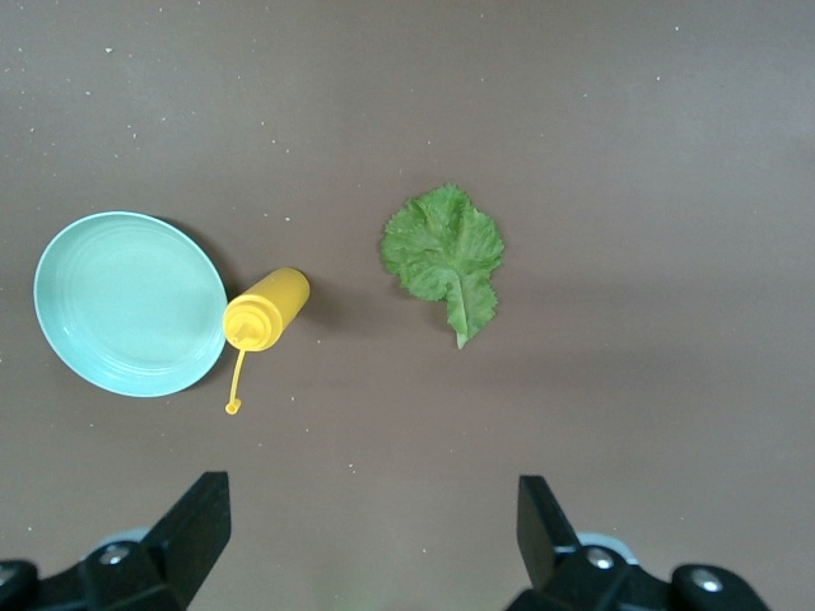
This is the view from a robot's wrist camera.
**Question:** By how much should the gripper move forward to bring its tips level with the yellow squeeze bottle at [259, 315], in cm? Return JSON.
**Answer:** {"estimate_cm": 22}

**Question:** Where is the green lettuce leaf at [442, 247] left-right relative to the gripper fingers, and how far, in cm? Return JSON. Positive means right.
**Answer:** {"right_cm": 5}

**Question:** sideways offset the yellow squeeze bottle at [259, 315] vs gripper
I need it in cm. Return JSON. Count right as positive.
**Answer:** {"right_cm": -10}

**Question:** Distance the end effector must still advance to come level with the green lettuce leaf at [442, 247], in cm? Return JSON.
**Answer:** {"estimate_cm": 36}

